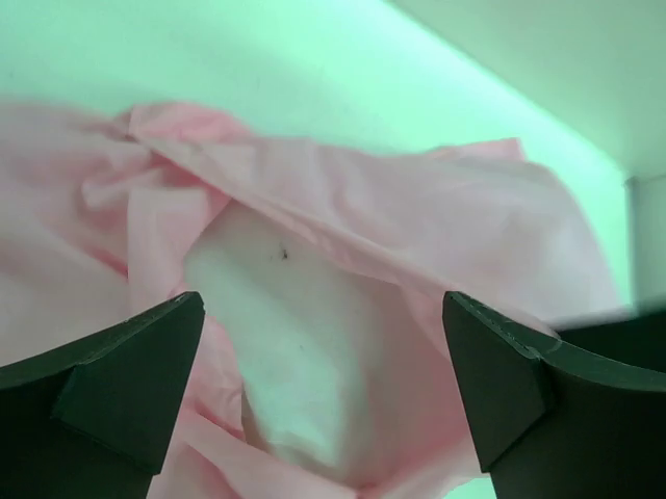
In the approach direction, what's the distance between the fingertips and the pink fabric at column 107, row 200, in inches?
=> 6.5 inches.
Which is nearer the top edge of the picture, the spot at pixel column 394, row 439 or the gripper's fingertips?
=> The gripper's fingertips.
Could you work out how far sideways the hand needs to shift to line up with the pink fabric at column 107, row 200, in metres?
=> 0.182 metres left.
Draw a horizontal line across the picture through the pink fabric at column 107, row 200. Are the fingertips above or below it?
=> Below.
